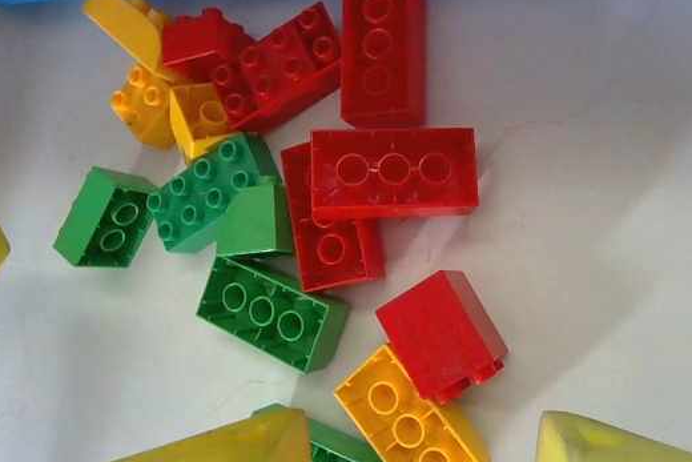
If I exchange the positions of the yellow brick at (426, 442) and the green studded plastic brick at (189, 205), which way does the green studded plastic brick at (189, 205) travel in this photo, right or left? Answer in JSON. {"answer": "right"}
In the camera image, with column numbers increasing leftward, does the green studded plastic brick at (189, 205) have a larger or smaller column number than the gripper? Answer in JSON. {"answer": "larger"}
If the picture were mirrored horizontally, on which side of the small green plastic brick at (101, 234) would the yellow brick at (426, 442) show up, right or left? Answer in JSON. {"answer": "left"}
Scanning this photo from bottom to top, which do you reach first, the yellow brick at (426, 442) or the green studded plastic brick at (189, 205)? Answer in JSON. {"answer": "the yellow brick"}
